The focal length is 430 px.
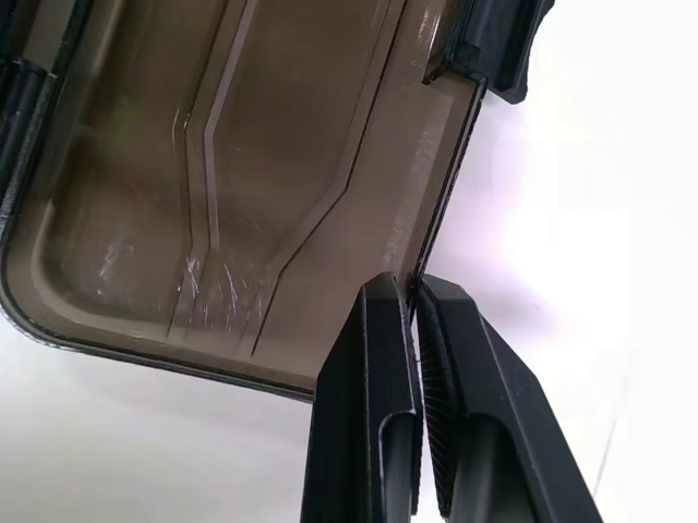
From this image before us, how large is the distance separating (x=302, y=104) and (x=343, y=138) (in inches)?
0.53

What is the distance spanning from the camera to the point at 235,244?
0.356 ft

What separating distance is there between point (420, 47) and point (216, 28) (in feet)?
0.17

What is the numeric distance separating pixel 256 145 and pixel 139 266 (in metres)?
0.04

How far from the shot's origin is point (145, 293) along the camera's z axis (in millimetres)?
106

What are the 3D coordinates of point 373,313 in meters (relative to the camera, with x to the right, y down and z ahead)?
(0.005, 0.009, 0.076)

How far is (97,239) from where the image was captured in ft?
0.34

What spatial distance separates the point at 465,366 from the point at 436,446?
0.045ft

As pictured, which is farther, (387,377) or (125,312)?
(125,312)

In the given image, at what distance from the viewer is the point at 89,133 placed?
103 mm

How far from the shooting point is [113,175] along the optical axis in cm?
10.5

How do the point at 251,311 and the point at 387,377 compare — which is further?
the point at 251,311

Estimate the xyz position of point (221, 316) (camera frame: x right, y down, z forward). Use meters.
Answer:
(-0.030, 0.014, 0.108)

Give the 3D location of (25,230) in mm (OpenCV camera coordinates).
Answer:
(-73, -7, 98)

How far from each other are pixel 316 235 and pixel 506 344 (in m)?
0.06

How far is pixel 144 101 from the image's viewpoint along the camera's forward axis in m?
0.10

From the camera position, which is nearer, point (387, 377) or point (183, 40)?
point (387, 377)

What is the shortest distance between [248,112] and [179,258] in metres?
0.04

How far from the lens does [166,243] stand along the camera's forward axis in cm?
10.7

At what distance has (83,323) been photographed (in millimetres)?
102

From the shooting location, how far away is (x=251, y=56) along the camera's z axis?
0.11m
